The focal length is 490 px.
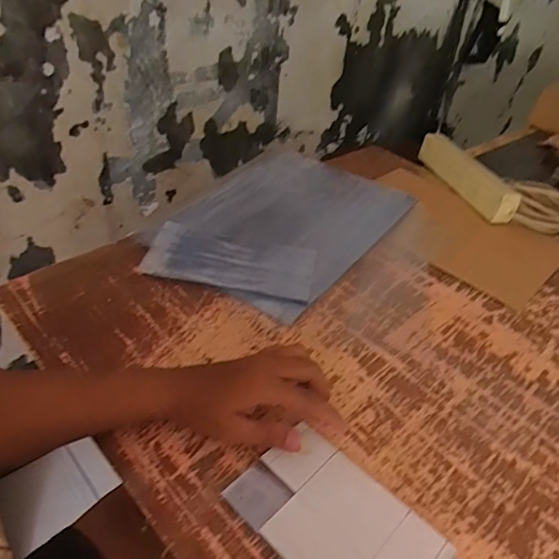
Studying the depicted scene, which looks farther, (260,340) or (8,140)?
(8,140)

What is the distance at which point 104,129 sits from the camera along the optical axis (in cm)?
99.1

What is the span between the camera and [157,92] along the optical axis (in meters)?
1.03

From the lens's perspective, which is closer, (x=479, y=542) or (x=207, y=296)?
(x=479, y=542)

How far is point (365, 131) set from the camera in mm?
1598

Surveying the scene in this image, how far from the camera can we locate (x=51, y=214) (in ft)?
3.38

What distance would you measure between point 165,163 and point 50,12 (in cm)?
38.4

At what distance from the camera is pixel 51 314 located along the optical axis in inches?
23.30

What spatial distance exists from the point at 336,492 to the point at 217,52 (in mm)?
949

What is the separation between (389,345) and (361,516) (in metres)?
0.22

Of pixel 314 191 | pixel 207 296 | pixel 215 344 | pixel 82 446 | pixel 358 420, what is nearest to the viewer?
pixel 358 420

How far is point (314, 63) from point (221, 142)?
13.05 inches

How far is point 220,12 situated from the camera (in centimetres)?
101.6

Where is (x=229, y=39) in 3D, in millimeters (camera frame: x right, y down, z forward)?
(-109, -524, 1065)

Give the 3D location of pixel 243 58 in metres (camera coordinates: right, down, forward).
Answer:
(-0.083, -0.505, 1.112)

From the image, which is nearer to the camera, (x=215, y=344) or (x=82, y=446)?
(x=215, y=344)

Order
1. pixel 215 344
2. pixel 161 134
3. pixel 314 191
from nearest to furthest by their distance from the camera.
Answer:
1. pixel 215 344
2. pixel 314 191
3. pixel 161 134

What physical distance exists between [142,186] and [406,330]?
753 mm

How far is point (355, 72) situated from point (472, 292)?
0.97m

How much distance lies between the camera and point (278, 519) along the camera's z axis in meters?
0.41

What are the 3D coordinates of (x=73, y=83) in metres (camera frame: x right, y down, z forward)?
(-0.380, -0.362, 0.901)

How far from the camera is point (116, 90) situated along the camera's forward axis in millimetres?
956

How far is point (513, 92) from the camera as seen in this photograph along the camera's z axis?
2.29 meters
